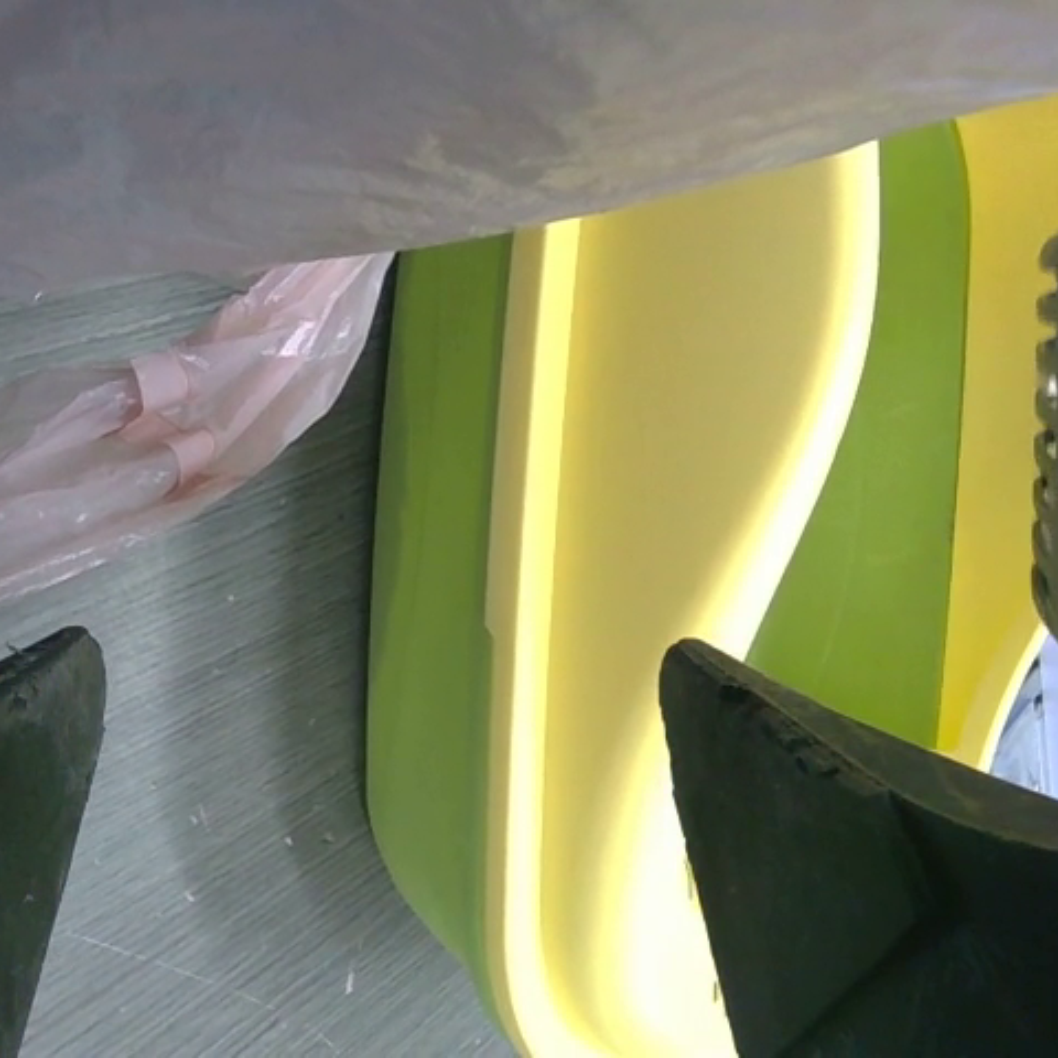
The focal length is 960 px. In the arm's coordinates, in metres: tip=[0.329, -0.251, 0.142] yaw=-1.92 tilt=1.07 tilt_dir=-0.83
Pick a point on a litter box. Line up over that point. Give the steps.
Litter box: pixel (708, 428)
Going straight down, the gripper lands at: (74, 611)
Gap right in the image ≈ 0.093 m
Gap up in the image ≈ 0.042 m
Image right, in the arm's axes = (cos(yaw), sin(yaw)) = (cos(-1.92), sin(-1.92)) = (-0.342, -0.940)
Image up, in the arm's axes = (-sin(yaw), cos(yaw)) = (0.940, -0.342)
Move = gap right × image right + gap up × image up = 0.093 × (-0.342, -0.940) + 0.042 × (0.940, -0.342) = (0.008, -0.102) m
Target = tip + move = (0.329, -0.251) + (0.008, -0.102) = (0.337, -0.353) m
Length of the move = √(0.008² + (-0.102)²) = 0.102 m
Lined up already (within 0.02 m)? 0.102 ≥ 0.02, so no
